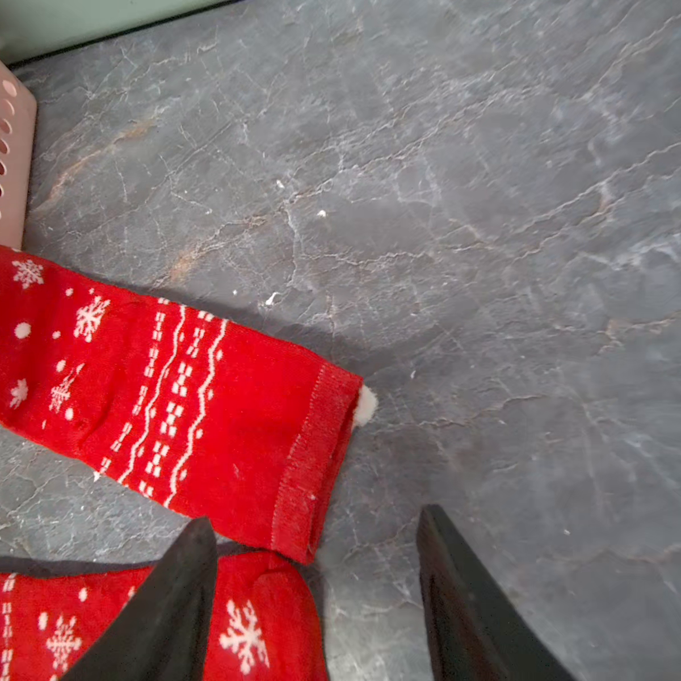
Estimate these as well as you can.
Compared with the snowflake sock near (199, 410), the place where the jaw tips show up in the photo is lower.
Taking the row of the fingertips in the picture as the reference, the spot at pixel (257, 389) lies above it.
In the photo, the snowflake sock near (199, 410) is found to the left of the gripper.
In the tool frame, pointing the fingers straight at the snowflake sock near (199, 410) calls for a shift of 5.2 cm left and 2.1 cm down.
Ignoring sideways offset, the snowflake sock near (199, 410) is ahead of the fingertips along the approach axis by 7.8 cm.
